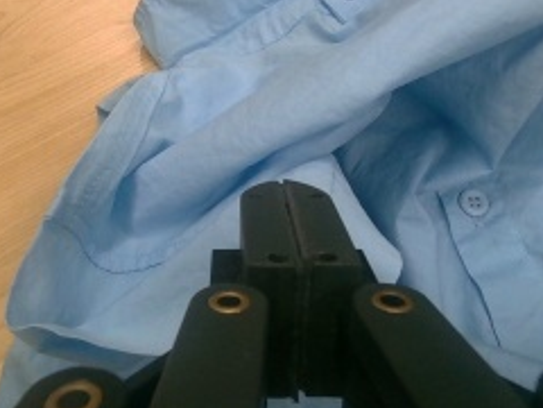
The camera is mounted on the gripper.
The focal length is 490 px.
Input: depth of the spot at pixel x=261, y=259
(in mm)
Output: Approximately 82 millimeters.
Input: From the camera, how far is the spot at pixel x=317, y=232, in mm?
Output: Approximately 90 millimeters.
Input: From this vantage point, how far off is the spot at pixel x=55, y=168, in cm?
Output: Approximately 20.5 centimeters.
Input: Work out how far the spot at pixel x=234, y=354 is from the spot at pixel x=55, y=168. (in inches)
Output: Approximately 6.7 inches.
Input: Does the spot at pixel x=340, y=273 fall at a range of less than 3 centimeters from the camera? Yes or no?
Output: No.
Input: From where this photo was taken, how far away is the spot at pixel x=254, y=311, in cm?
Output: Approximately 7.1 centimeters.
